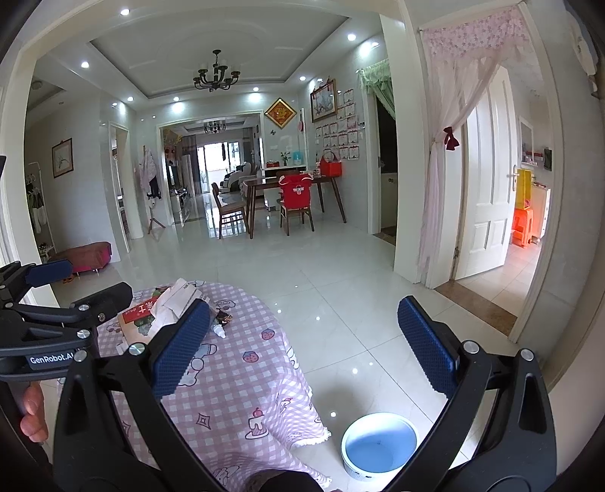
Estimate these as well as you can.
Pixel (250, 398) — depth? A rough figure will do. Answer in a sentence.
In this image, the depth of pixel (250, 398) is roughly 27 cm.
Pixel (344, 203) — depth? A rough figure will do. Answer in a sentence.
In this image, the depth of pixel (344, 203) is roughly 346 cm.
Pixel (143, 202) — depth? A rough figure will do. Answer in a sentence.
In this image, the depth of pixel (143, 202) is roughly 364 cm.
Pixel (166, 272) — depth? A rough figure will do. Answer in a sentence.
In this image, the depth of pixel (166, 272) is roughly 227 cm.
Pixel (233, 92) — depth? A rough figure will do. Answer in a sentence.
In this image, the depth of pixel (233, 92) is roughly 387 cm.
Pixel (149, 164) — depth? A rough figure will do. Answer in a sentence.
In this image, the depth of pixel (149, 164) is roughly 348 cm.
